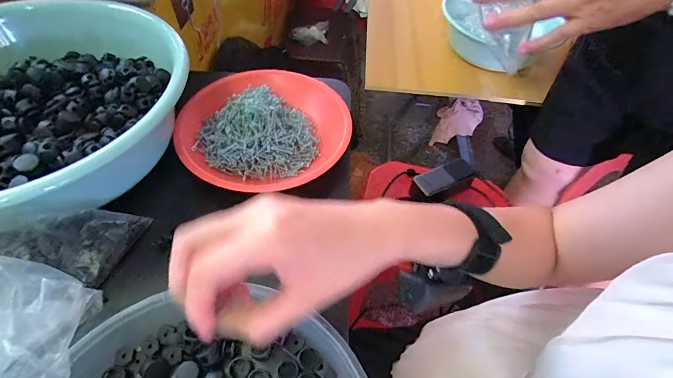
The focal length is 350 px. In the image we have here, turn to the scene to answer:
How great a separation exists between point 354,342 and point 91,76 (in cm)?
47.0

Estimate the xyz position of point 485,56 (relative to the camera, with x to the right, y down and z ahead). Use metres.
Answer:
(0.362, -0.322, 0.848)

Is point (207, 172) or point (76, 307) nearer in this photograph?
point (76, 307)

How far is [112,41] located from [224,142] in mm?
207

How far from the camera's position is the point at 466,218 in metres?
0.28

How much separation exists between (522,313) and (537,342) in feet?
0.13

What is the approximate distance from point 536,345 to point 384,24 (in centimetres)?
93.9

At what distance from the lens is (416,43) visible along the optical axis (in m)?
0.98

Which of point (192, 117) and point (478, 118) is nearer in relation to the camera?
point (192, 117)

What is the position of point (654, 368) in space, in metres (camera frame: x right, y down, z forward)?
(0.172, 0.097, 0.188)

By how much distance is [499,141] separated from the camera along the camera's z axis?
1.67 m

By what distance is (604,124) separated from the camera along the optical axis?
26.32 inches

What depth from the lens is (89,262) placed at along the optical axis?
0.30m

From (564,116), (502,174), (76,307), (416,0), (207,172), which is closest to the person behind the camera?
(76,307)

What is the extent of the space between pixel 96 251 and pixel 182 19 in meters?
0.38

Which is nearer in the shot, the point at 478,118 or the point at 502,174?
the point at 478,118

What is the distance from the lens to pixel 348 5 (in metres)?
1.80

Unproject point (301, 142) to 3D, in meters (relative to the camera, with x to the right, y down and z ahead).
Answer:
(-0.040, -0.053, 0.398)

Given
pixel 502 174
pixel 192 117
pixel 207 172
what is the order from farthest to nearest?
pixel 502 174 → pixel 192 117 → pixel 207 172

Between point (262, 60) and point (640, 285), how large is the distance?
0.75 meters

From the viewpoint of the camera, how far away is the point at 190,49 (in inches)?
23.14

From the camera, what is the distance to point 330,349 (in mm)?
258

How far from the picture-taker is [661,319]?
0.19 metres
